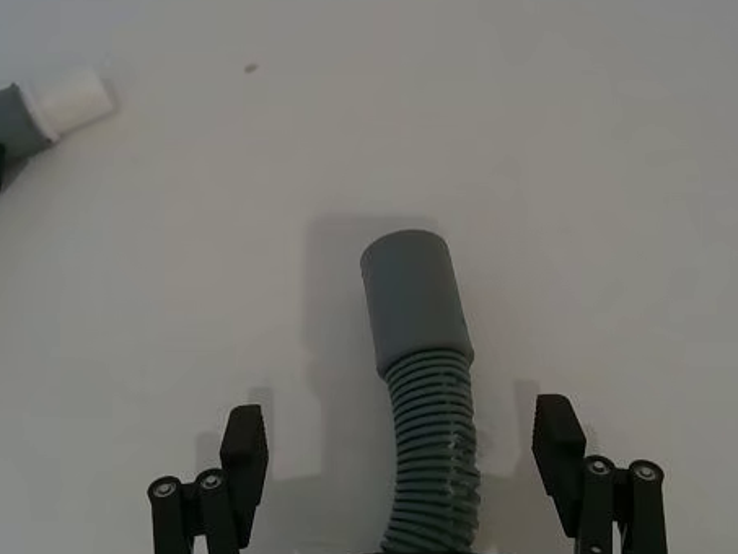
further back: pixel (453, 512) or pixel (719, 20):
Pixel (719, 20)
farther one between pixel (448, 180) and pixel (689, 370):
Pixel (448, 180)
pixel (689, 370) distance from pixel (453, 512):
8.8 cm
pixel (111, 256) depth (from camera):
22.1 cm
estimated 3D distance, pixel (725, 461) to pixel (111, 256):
20.1 cm
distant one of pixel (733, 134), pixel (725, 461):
Pixel (733, 134)
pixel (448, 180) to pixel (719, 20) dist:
11.6 cm
